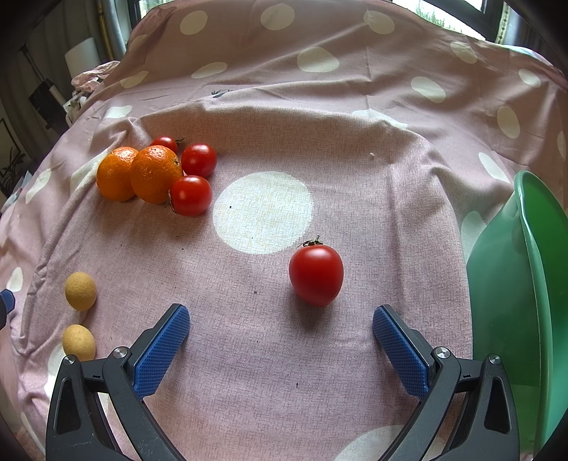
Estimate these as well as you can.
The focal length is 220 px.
How far off is the spot at pixel 203,370 from whoever took this picture? Report lengths in m.
0.094
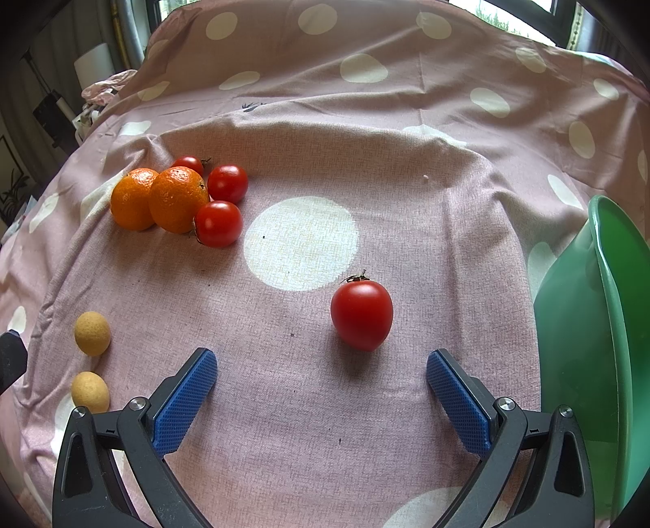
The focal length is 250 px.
How far off is the spot at pixel 171,155 from whoever took this picture? Report lengths in m.
0.168
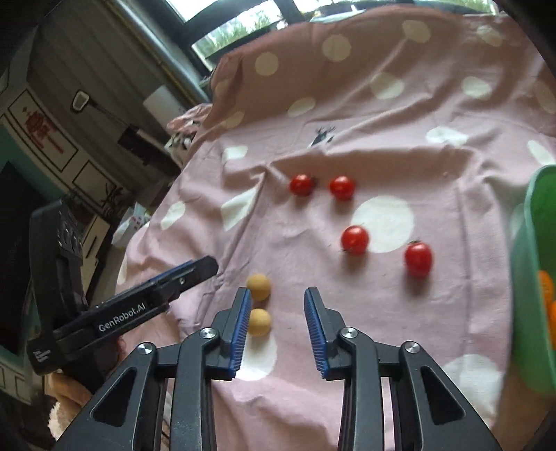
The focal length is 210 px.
How far off is the spot at pixel 352,227 from whoever took this picture? Report lengths in m.
0.189
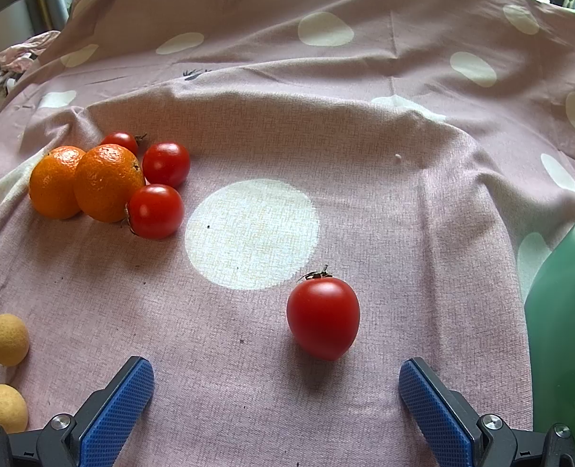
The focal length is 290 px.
How far off is the spot at pixel 99,164 from whoever took this picture? Report lengths in m.
0.123
